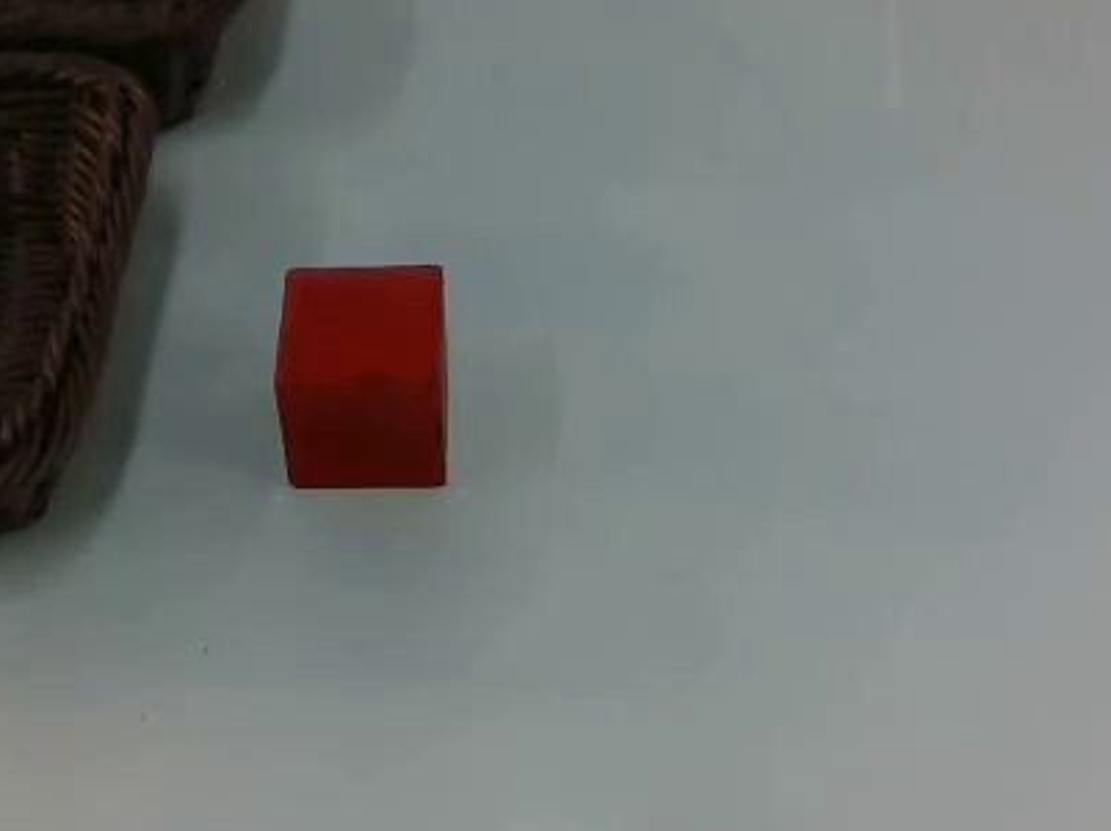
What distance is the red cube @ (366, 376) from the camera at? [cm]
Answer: about 48.3 cm
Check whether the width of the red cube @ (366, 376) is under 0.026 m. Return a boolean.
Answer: false
